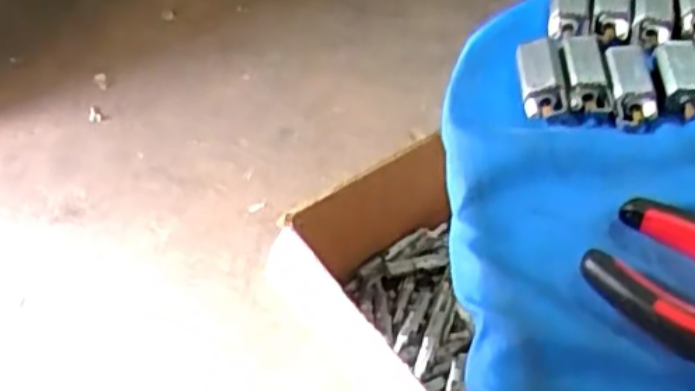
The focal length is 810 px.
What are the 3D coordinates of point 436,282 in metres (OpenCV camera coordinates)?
(0.117, 0.115, 1.051)

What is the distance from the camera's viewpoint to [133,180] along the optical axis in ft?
3.982

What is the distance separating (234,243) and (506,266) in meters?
0.841

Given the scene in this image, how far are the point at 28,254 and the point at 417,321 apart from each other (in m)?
0.583

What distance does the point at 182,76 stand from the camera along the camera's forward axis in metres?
1.469

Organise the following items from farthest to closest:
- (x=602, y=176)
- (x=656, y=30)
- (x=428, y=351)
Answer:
(x=428, y=351), (x=656, y=30), (x=602, y=176)

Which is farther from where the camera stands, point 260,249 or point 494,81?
point 260,249

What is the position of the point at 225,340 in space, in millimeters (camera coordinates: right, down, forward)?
(-161, 193, 1068)

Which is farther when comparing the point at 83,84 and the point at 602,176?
the point at 83,84

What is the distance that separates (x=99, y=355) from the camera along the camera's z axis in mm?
1107

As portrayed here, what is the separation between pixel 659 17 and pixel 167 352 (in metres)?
0.851

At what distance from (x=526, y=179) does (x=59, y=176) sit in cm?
102.1

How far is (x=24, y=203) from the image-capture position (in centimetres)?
123.3

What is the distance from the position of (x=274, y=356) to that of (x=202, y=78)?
1.963 feet

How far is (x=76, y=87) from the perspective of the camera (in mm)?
1381

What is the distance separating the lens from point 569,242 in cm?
33.9

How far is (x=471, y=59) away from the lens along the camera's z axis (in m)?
0.408

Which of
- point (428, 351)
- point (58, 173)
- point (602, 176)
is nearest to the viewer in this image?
point (602, 176)

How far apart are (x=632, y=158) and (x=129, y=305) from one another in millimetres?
885

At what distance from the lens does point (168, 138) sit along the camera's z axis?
4.175ft

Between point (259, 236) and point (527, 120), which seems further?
point (259, 236)

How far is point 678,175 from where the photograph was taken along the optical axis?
359 mm

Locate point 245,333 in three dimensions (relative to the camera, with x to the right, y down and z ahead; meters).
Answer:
(-0.135, 0.183, 1.065)
